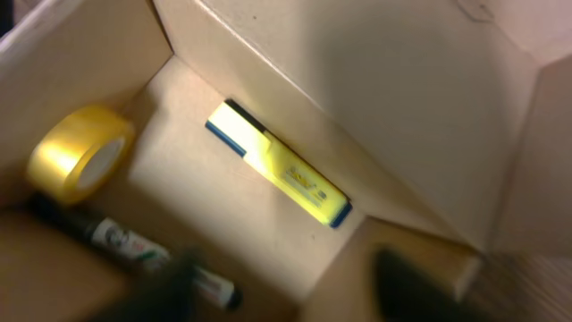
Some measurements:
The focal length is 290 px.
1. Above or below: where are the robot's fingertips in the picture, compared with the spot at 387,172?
below
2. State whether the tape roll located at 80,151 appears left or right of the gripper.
left
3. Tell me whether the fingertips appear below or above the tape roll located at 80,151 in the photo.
below
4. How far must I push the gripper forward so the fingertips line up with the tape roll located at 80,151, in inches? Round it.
approximately 2 in
